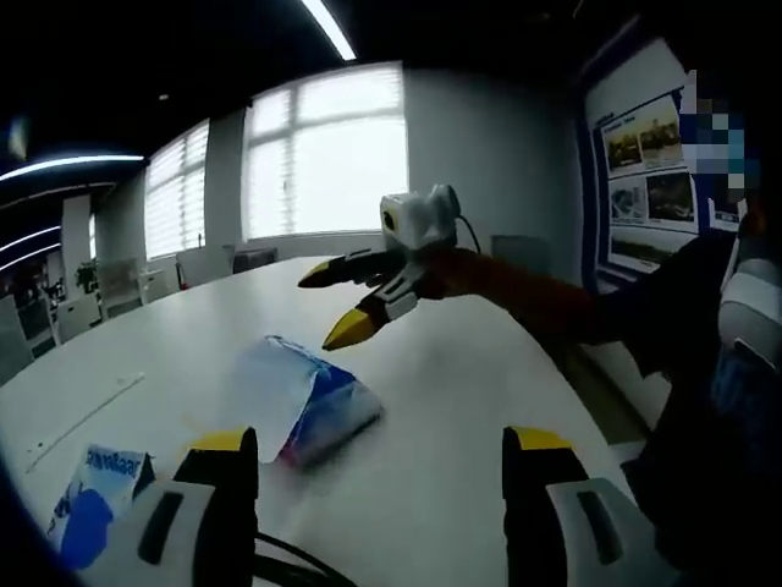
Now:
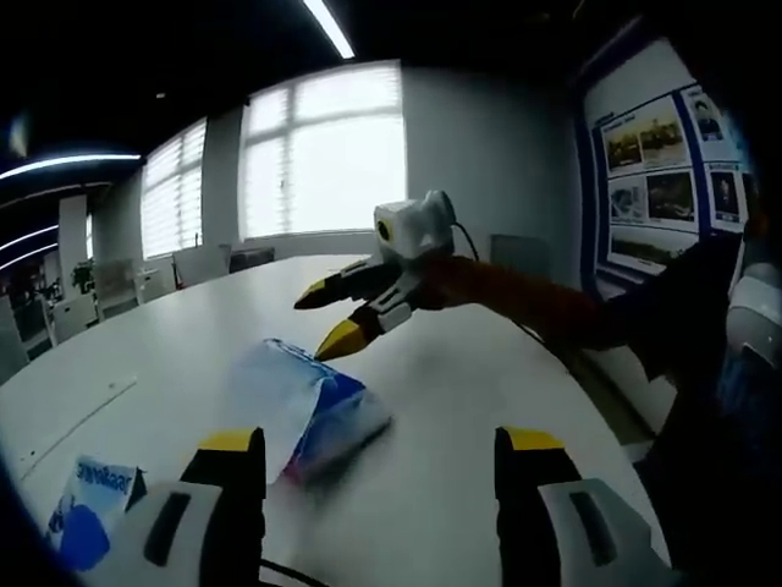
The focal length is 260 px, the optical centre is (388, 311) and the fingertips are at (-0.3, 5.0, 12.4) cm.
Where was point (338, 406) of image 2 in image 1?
[331, 395]
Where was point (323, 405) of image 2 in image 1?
[317, 394]
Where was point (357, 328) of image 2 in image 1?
[366, 317]
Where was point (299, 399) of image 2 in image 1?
[296, 389]
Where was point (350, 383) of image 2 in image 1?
[342, 375]
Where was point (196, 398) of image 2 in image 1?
[200, 391]
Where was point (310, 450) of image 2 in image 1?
[306, 435]
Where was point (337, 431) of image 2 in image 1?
[331, 418]
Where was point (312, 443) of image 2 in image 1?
[307, 428]
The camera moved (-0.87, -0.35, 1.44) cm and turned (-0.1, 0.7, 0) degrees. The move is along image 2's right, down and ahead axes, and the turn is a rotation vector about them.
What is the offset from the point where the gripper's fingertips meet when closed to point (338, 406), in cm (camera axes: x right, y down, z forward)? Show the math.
Match in image 1: (331, 395)
Lens distortion: too large to triangulate
Depth ≈ 16.6 cm
Right of the camera ≈ -3.3 cm
Down from the camera ≈ 6.5 cm
Offset = (right, down, depth) - fingertips = (-3.3, 6.5, 16.6) - (-0.3, 5.0, 12.4) = (-3.0, 1.5, 4.2) cm
Is that point where the fingertips would close? no
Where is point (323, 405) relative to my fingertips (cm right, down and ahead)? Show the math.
Match in image 1: (317, 394)
Lens distortion: too large to triangulate
Depth ≈ 15.9 cm
Right of the camera ≈ -4.3 cm
Down from the camera ≈ 6.2 cm
Offset = (right, down, depth) - fingertips = (-4.3, 6.2, 15.9) - (-0.3, 5.0, 12.4) = (-4.0, 1.2, 3.5) cm
Is that point where the fingertips would close? no
